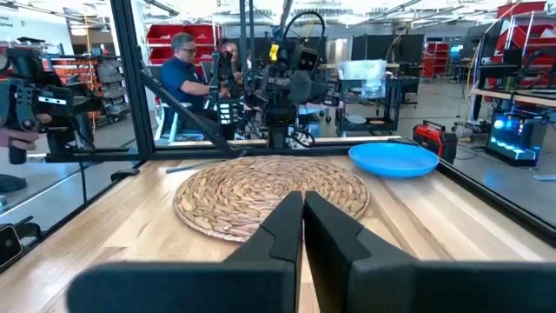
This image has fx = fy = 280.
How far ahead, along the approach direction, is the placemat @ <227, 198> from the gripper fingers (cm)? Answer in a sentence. Along the gripper's pointing direction, the placemat @ <227, 198> lies ahead of the fingertips by 35.8cm.
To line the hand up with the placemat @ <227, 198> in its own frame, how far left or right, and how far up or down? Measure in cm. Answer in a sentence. The in-plane displacement from the gripper axis to the placemat @ <227, 198> amounts to 10.4cm left and 19.5cm down.
